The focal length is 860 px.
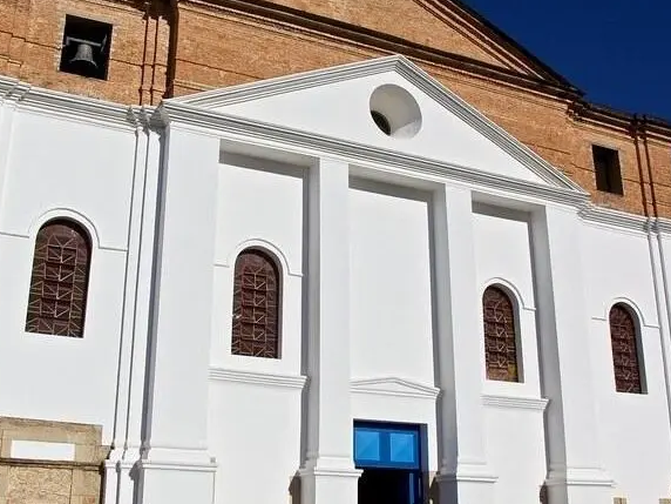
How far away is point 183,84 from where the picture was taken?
12.9m

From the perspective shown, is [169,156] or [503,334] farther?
[503,334]

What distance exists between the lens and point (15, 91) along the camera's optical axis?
38.6 feet

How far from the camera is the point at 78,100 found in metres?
12.2

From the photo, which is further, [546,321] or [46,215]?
[546,321]

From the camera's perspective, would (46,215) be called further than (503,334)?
No

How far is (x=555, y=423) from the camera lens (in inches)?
565

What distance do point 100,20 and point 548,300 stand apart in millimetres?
8665

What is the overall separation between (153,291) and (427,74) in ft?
20.7

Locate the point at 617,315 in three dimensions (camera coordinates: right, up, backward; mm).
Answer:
(5315, -1194, -16332)

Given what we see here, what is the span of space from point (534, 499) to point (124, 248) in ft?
24.9

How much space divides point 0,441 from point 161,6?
688cm

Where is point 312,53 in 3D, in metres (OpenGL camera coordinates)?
(-0.38, 3.27, -14.27)

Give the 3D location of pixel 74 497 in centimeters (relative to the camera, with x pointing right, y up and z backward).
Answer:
(-327, -307, -1078)

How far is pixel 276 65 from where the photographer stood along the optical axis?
13853mm

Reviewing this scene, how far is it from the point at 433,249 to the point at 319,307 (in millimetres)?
2688

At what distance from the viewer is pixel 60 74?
40.6 ft

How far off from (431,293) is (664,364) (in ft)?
17.0

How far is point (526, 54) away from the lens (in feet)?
54.7

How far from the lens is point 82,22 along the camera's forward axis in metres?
13.0

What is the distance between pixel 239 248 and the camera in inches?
505
